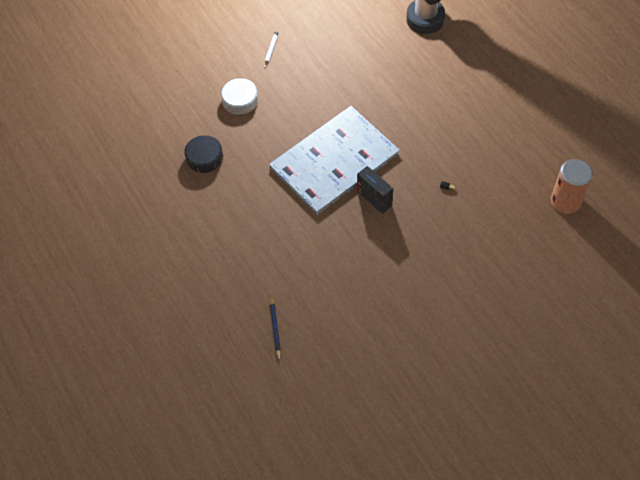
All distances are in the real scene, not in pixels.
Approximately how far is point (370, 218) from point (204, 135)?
0.43 meters

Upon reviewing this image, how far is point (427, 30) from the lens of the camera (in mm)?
2252

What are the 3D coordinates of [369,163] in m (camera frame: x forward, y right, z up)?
(2.070, 0.111, 0.171)

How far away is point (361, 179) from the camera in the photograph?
1.99 m

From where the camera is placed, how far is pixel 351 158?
6.818 ft

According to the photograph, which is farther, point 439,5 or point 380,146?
point 439,5

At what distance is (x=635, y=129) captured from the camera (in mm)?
2108

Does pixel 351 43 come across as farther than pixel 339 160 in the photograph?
Yes

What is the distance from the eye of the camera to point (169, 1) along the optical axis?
235.3 cm

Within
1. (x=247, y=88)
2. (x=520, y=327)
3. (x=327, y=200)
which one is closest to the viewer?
(x=520, y=327)

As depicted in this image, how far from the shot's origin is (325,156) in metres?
2.08

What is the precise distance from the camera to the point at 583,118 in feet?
6.98

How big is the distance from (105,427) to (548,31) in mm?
1388

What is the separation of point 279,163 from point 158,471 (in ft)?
2.37

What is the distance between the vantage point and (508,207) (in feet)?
6.62

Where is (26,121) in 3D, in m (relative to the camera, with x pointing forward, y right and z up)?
(2.182, -0.692, 0.280)

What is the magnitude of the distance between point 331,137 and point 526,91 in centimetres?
47.7

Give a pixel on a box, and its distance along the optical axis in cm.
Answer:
(374, 189), 197.1 cm
